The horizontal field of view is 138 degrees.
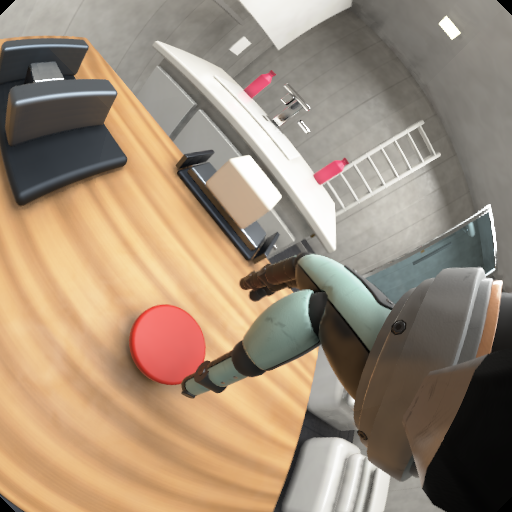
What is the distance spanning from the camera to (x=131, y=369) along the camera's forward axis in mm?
173

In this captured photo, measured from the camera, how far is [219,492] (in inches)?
5.65

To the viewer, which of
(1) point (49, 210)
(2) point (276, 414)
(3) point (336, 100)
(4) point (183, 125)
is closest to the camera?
(1) point (49, 210)

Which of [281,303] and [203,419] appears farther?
[203,419]

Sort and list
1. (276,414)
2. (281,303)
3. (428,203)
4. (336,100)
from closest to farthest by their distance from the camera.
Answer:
(281,303) < (276,414) < (336,100) < (428,203)

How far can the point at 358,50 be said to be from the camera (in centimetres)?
153.7

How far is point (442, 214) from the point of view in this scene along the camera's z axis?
7.173 ft

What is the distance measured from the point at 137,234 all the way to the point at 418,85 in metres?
3.330

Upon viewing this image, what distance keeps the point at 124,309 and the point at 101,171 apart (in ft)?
0.630

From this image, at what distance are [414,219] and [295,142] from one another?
2.005m

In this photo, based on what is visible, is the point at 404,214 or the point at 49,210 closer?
the point at 49,210

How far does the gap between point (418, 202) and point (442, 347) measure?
10.686 feet

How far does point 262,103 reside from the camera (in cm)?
235.2

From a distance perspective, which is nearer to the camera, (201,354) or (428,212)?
(201,354)

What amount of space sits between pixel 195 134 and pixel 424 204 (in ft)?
9.933

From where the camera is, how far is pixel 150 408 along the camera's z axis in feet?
0.539

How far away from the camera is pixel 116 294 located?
19.9 centimetres

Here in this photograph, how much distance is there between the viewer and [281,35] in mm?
1013

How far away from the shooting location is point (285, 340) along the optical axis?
0.074 m

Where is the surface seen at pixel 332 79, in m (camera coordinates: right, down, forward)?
(0.966, -2.229, 1.896)

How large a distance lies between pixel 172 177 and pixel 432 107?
3.242 meters

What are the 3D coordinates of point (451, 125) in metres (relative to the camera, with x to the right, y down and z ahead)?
(2.386, -1.592, 1.425)

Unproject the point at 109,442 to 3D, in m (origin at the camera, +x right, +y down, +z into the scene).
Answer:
(-0.142, 0.180, 0.111)
